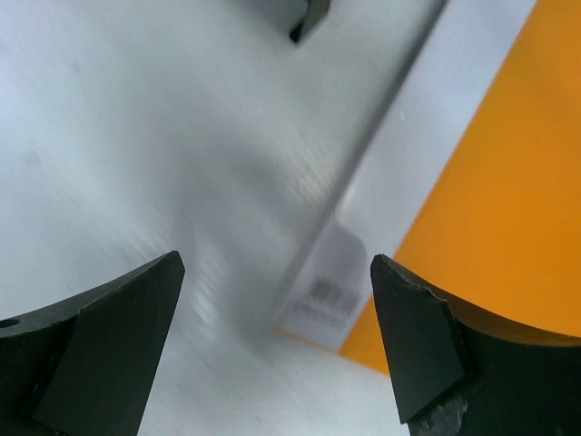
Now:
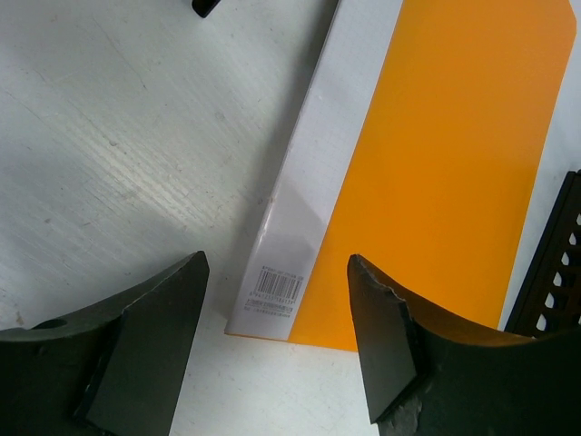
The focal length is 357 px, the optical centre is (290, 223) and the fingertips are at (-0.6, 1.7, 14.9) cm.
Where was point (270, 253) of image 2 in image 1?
[326, 263]
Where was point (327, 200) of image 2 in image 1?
[404, 212]
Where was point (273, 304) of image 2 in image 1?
[325, 314]
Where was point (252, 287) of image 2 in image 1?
[303, 293]
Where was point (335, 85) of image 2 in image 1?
[422, 104]
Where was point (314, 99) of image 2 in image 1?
[394, 117]
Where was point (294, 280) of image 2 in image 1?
[348, 295]
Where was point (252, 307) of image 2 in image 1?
[302, 312]
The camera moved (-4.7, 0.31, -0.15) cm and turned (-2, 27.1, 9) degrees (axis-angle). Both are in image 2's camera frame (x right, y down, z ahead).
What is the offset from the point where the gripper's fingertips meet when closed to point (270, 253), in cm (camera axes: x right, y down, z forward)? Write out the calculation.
Match in image 1: (326, 263)
Lens distortion: small
Without the rotation = (326, 263) rotated by (2, -27.1, -9) degrees = (157, 260)
Parallax in x = 157 - 270 = -113 px
Pixels from centre = 157 - 290 = -133 px
Depth = (focal length · move right - pixels from centre · move ahead) / parallax = (357 · (-4.7) - (-133) · (-0.15)) / (-113) = (-1677.9 - 19.95) / (-113) = -1697.85 / (-113) = 15.0 cm
Right of the camera = (x - centre x) · depth / focal length = (270 - 290) · 15.0 / 357 = -0.8 cm
Down from the camera = (y - centre y) · depth / focal length = (253 - 223) · 15.0 / 357 = 1.3 cm
Offset = (right, down, depth) - fingertips = (-0.8, 1.3, 15.0) - (-0.6, 1.7, 14.9) = (-0.2, -0.4, 0.1) cm
Is that point where the fingertips would close? yes
